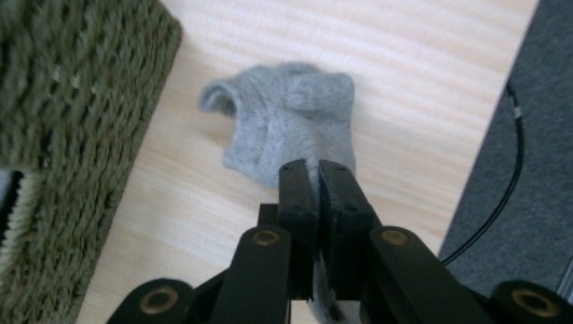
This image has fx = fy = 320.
1. Which is farther out, the soft grey knit sock @ column 285, row 123 or pixel column 302, row 18? Reply in plain English.
Of the soft grey knit sock @ column 285, row 123 and pixel column 302, row 18, the camera is farther from pixel column 302, row 18.
2. I'd like the distance from the camera to pixel column 287, row 125. A rough figure will do. Reply in plain English.
From the look of it, pixel column 287, row 125 is 153 mm from the camera.
3. Estimate the distance between the camera and pixel column 71, row 268. A rough figure will do. Reply in plain English.
The camera is separated from pixel column 71, row 268 by 164 mm.
4. How far is pixel column 439, row 30 from where the picture was taken? A rough figure will do. Reply in plain English.
Along the camera's viewing axis, pixel column 439, row 30 is 179 mm out.
